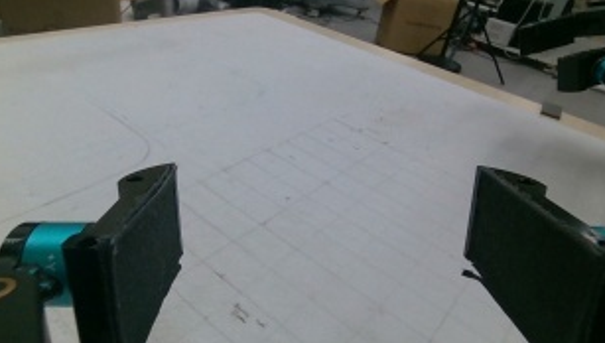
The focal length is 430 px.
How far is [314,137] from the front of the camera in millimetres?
312

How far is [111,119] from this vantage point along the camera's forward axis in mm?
283

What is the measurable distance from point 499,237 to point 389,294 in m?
0.11

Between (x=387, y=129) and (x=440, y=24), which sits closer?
(x=387, y=129)

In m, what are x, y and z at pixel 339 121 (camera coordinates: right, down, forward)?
(0.029, -0.040, 0.343)

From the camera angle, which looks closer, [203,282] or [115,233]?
[115,233]

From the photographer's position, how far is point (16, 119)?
0.26 m

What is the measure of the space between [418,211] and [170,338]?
0.519 ft

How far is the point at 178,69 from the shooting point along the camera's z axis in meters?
0.37

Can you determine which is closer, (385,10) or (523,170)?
(523,170)

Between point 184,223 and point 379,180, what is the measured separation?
0.13 m

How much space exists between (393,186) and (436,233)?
0.149 ft

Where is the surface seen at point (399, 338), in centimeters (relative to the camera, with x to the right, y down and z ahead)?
(4.0, 6.9, 17.9)

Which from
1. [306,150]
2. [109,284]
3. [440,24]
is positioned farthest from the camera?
[440,24]

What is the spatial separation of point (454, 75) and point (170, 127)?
0.40m

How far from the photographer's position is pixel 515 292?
0.09 meters

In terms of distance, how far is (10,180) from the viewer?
21.5 cm

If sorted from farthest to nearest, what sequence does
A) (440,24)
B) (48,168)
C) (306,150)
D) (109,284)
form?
(440,24)
(306,150)
(48,168)
(109,284)

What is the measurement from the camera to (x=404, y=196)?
26.8cm

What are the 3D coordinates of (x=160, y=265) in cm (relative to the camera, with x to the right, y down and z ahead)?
(-2.8, 1.8, 8.2)

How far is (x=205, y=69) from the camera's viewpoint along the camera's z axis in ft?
1.26

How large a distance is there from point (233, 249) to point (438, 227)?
119 mm

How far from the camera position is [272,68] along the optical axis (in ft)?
1.36
